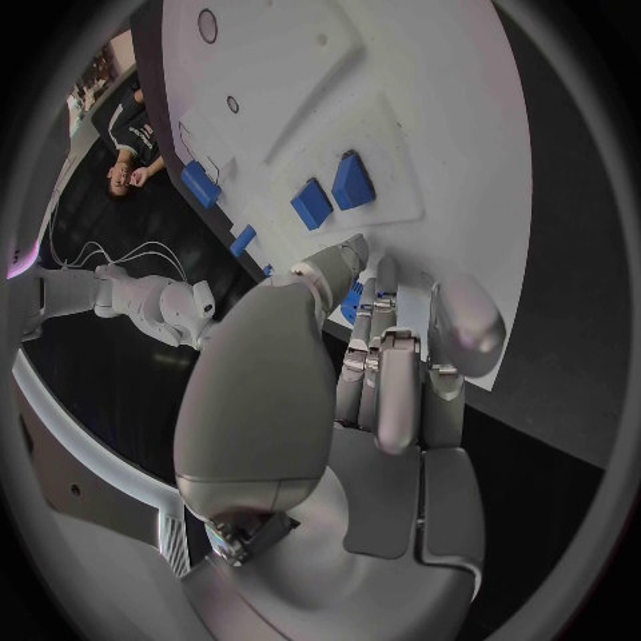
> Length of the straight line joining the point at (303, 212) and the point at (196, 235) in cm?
80.7 cm
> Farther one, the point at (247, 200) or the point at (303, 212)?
the point at (247, 200)
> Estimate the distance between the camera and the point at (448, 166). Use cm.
5.5 cm
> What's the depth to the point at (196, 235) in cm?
65.1 cm
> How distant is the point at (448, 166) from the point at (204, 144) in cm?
20.4 cm
